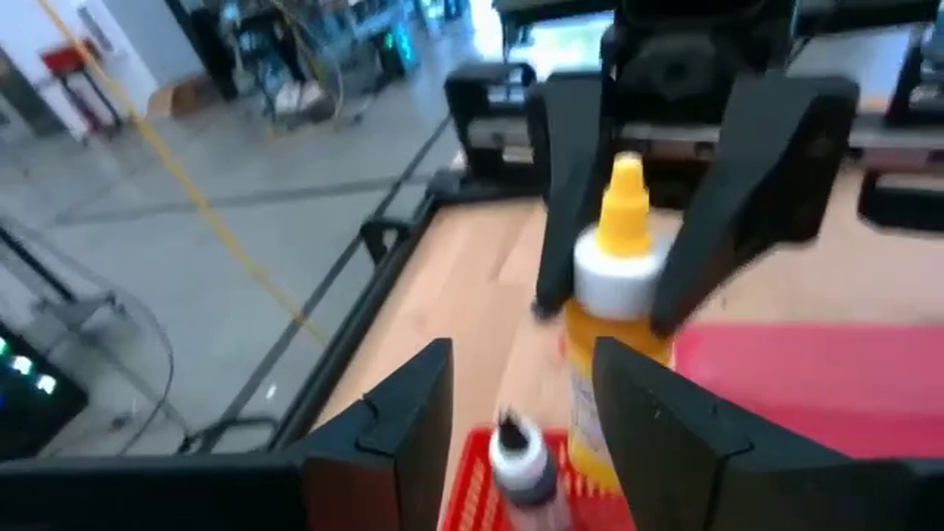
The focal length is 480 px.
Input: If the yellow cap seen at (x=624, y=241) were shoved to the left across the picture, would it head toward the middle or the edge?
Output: The middle
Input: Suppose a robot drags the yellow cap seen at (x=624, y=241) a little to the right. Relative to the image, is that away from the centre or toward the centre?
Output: Away from the centre
